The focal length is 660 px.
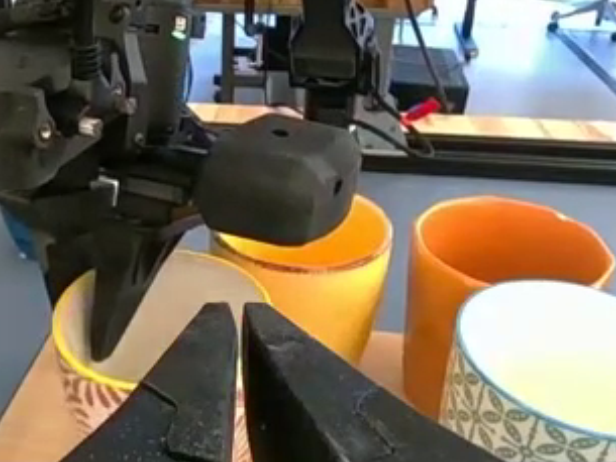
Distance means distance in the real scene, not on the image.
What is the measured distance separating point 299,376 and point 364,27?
62.7 centimetres

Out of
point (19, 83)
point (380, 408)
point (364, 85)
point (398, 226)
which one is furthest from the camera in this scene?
point (364, 85)

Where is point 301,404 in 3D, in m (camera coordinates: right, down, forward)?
(-0.001, 0.019, 0.074)

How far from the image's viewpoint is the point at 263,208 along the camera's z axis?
0.22 meters

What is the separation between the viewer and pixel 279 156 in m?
0.22

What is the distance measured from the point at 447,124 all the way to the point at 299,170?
1.965 feet

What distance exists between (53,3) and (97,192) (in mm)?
71

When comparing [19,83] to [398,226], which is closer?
[19,83]

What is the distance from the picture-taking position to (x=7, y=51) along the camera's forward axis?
205mm

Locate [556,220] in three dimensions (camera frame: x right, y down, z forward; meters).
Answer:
(0.119, -0.005, 0.349)

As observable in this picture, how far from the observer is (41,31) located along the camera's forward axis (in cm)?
22.6

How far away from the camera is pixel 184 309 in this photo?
0.28 metres

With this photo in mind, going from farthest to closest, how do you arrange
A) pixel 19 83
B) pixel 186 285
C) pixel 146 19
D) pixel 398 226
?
1. pixel 398 226
2. pixel 186 285
3. pixel 146 19
4. pixel 19 83

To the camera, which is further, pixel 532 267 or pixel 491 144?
pixel 491 144

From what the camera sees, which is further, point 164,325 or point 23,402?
point 23,402

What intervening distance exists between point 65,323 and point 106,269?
0.03 metres

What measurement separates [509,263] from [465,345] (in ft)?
0.43

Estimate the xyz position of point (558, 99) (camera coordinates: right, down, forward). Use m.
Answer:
(1.117, -0.601, 3.245)

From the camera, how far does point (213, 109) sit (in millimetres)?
793

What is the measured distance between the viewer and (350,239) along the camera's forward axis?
0.34 m

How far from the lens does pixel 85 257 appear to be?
0.26 meters

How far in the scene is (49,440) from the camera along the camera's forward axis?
0.32m

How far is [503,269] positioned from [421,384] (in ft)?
0.25
